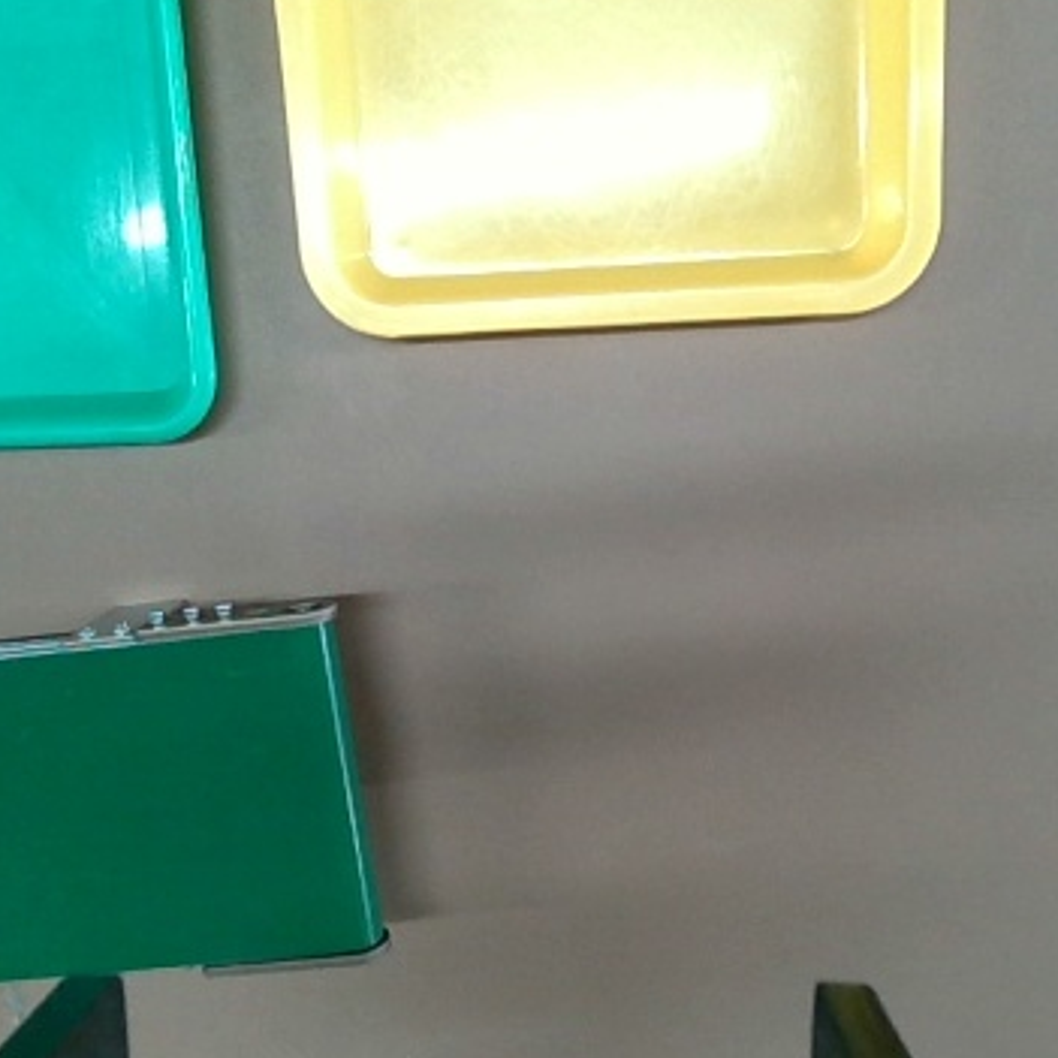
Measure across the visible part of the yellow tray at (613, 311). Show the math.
Physical size ~ 26.7 cm
Edges: (284, 97), (941, 97)
Apparent size = 941 - 284 = 657 px
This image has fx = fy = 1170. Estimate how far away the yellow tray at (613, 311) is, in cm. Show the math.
Distance = focal length * physical size / apparent size = 1170 * 26.7 / 657 = 47.5 cm
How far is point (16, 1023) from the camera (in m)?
0.607
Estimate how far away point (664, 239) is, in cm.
50.7
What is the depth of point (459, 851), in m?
0.578
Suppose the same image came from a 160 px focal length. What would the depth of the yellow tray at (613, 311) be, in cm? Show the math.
Distance = focal length * physical size / apparent size = 160 * 26.7 / 657 = 6.5 cm
